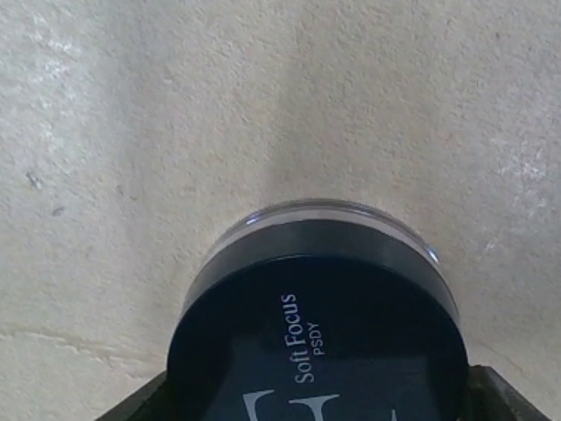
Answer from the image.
The round black jar at x=318, y=363 is at a depth of 0.131 m.
The distance between the lens and point x=455, y=411 is 0.135 m.
As the crow flies, the round black jar at x=318, y=363 to point x=261, y=335 is 0.014 m.
The additional distance from the camera to point x=40, y=399, beyond point x=43, y=68, is 0.037 m.
